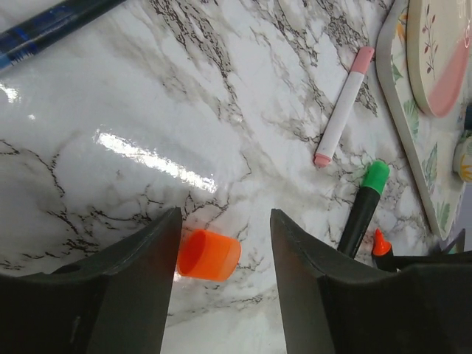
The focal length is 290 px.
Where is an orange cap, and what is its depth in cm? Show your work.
Position in the image: (209, 254)
Edge pixels: (203, 278), (214, 233)
Span in pixels = sqrt((214 - 203)^2 + (278 - 233)^2) = 46 px
Physical span ≈ 2.5 cm
Depth = focal length * physical span / span in pixels = 290 * 2.5 / 46 = 15.8 cm
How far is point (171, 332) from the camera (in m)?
0.161
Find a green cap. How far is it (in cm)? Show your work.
Position in the image: (376, 178)
Edge pixels: (367, 172), (387, 180)
Span in pixels = sqrt((387 - 367)^2 + (180 - 172)^2) = 22 px
Physical span ≈ 2.2 cm
Depth = focal length * physical span / span in pixels = 290 * 2.2 / 22 = 29.0 cm
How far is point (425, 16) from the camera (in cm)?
33.0
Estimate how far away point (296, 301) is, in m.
0.091
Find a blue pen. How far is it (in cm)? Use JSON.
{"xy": [28, 38], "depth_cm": 9.7}
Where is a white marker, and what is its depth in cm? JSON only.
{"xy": [325, 153], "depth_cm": 22.8}
